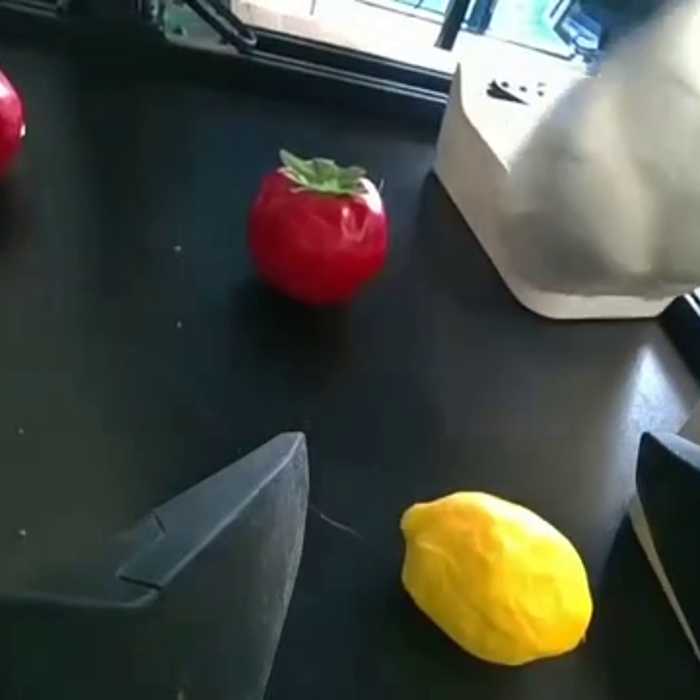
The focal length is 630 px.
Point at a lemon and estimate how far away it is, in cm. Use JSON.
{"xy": [496, 572], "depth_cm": 19.8}
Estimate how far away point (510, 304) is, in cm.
38.2
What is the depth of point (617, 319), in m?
0.41
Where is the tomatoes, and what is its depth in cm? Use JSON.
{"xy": [317, 230], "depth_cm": 28.0}
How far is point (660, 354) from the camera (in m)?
0.40
